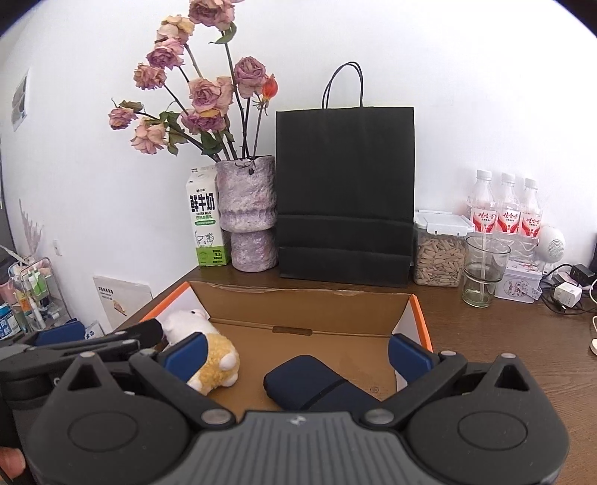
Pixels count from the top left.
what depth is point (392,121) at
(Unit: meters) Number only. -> 0.396
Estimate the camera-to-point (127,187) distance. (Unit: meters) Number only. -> 0.769
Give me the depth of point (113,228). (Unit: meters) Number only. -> 0.865
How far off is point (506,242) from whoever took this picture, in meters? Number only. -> 0.459
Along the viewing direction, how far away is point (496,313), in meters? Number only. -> 0.391
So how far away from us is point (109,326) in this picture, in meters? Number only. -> 1.157
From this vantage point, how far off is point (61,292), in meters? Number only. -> 1.251
